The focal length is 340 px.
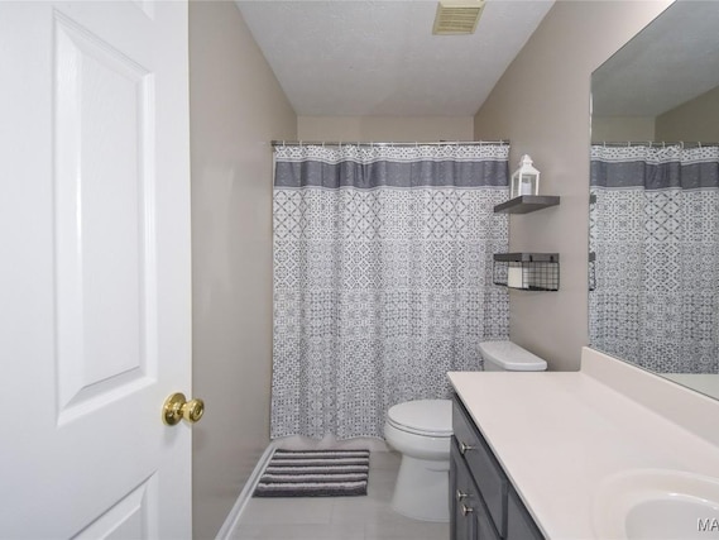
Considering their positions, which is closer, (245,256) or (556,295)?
(556,295)

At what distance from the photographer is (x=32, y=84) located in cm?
46

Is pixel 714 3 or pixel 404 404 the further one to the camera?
pixel 404 404

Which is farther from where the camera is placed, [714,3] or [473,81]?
[473,81]

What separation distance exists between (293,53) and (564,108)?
1423 millimetres

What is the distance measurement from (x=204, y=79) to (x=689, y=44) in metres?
1.54

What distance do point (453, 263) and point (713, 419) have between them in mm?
1371

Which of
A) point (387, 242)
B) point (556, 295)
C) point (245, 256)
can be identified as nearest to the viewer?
point (556, 295)

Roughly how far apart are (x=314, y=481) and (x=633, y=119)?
85.0 inches

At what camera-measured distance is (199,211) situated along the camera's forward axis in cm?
131

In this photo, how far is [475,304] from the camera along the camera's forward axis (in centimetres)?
204

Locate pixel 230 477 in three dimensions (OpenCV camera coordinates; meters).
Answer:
(-0.59, 0.96, 1.62)

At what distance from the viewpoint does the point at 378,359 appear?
2133 millimetres

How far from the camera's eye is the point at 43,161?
47cm

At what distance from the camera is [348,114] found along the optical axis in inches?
105

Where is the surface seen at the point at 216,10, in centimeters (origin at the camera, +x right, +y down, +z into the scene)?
(-57, -104, 140)

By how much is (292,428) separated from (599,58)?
2372 mm

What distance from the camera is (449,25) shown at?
1.59 m

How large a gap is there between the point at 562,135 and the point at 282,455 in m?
2.30

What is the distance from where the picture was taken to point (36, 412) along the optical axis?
0.46 m

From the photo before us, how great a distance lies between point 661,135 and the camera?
951mm

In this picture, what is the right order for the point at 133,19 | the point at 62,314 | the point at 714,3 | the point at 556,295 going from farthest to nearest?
the point at 556,295
the point at 714,3
the point at 133,19
the point at 62,314

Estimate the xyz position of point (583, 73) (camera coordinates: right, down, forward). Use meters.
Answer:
(0.87, -0.76, 1.29)
